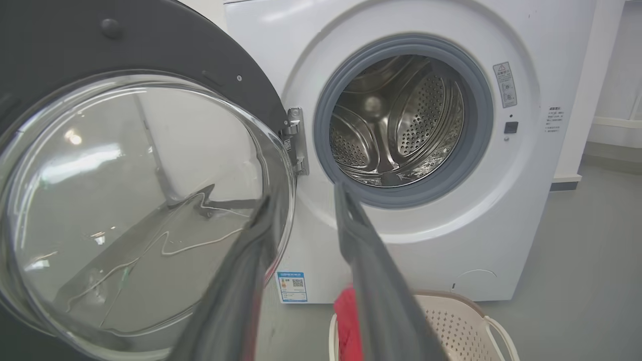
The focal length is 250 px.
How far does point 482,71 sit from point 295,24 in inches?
13.31

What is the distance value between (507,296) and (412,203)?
38.4 cm

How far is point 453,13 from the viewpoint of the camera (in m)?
0.391

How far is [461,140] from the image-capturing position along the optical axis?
0.498m

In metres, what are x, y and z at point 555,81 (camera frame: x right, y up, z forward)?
(0.408, 0.158, 0.401)

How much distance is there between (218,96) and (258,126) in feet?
0.194

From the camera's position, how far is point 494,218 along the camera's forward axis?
51.5cm

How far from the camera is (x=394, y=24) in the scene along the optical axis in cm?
40.5

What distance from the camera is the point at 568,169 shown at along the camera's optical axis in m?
1.054

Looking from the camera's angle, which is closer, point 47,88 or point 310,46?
point 47,88

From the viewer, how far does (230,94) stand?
328 millimetres

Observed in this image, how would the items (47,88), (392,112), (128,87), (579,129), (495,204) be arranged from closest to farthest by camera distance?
1. (47,88)
2. (128,87)
3. (495,204)
4. (392,112)
5. (579,129)

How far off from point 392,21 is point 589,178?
1.455 metres

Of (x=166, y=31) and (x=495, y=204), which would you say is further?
(x=495, y=204)

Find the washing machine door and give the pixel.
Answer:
(130, 200)

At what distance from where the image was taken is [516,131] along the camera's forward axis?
0.457 m

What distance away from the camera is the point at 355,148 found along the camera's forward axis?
873 mm

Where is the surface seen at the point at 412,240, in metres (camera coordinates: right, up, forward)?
(0.212, -0.153, 0.555)
